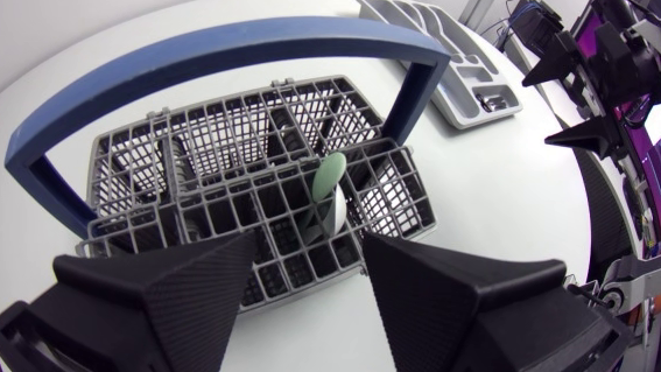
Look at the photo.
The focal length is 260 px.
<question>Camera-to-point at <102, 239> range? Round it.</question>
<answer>about 0.10 m</answer>
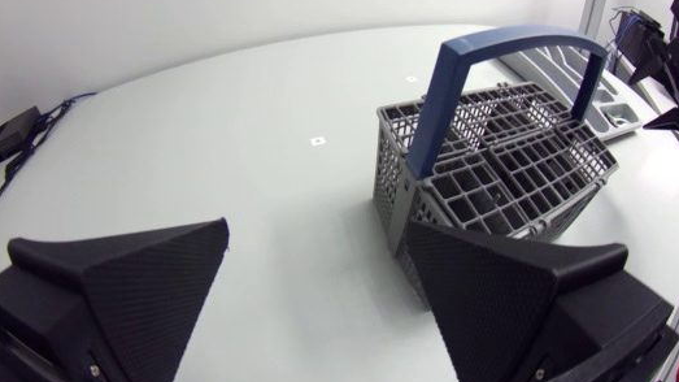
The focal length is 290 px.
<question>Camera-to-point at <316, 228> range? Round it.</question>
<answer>about 0.31 m</answer>
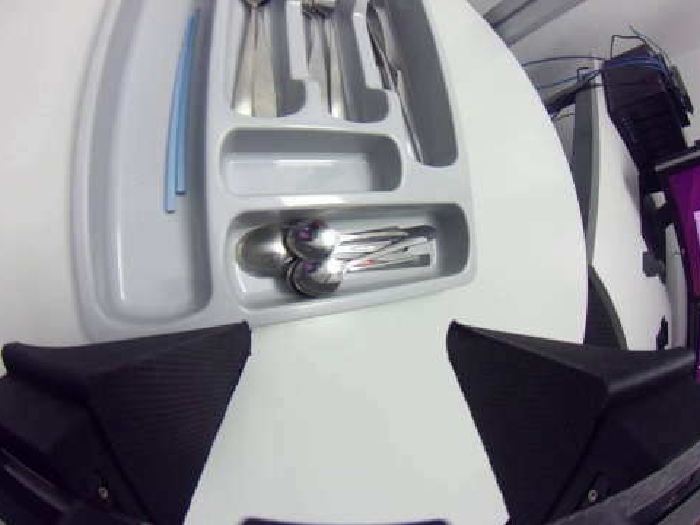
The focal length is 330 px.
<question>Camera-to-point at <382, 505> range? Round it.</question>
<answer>about 0.24 m</answer>
